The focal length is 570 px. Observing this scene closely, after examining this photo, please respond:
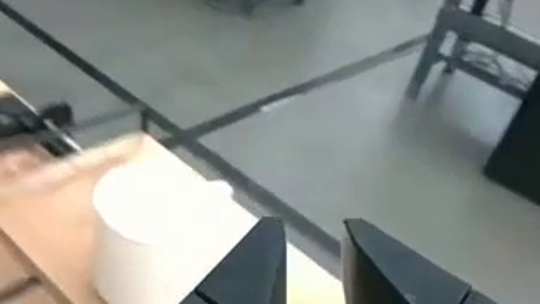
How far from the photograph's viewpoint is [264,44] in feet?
10.676

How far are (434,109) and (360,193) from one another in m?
1.017

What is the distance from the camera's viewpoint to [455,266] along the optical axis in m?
2.114

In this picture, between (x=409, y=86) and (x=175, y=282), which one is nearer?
(x=175, y=282)

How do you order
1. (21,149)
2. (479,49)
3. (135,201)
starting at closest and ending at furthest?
(135,201) < (21,149) < (479,49)

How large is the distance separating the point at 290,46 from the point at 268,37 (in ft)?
0.468

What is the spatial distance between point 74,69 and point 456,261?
5.963 feet

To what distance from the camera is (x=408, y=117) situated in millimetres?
2966

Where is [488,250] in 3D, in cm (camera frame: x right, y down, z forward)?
(85.9, 38.7, 224.0)

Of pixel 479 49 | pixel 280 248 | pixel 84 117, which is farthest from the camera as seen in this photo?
pixel 479 49

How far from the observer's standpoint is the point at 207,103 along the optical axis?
2584mm

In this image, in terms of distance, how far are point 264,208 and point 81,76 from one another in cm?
106.7

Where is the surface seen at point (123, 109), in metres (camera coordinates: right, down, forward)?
(-0.614, -0.181, 2.389)

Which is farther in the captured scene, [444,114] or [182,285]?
[444,114]

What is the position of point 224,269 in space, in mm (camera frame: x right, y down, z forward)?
(-6, 17, 81)

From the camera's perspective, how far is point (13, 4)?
2913 mm

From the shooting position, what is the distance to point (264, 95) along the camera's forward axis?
109.80 inches

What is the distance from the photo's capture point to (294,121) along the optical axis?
265.6 centimetres

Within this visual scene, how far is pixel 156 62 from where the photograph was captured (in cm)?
278.4

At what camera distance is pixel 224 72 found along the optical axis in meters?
2.871

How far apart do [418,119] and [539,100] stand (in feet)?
2.196

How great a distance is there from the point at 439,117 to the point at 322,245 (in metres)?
1.363

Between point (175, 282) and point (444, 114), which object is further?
point (444, 114)
